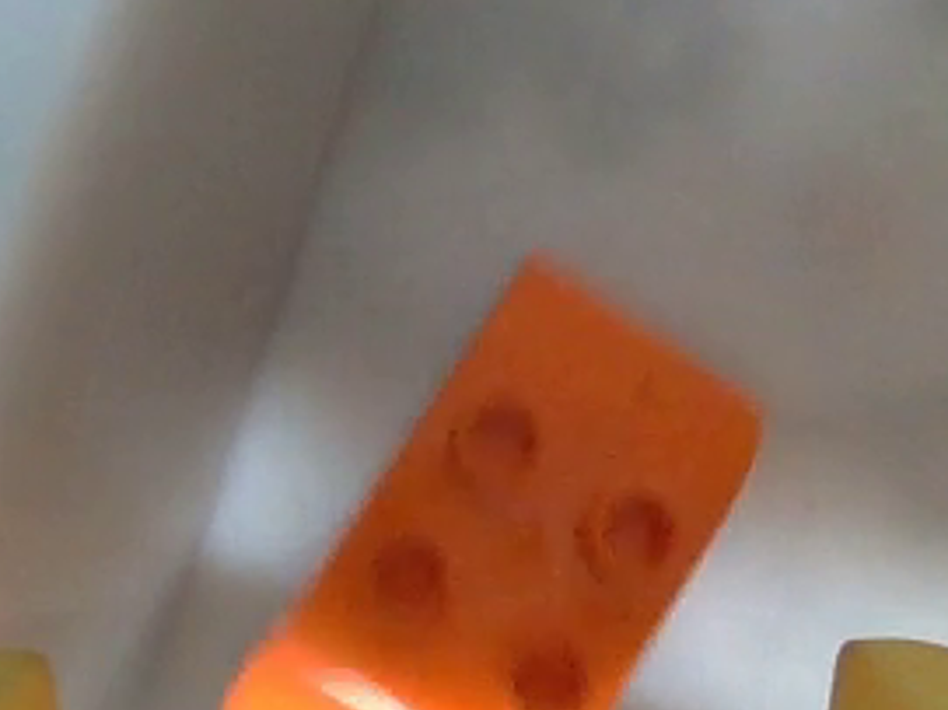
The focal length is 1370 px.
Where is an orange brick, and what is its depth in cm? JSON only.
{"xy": [439, 683], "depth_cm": 13.1}
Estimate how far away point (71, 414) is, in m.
0.110
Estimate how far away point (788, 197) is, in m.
0.167
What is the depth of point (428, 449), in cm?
13.7
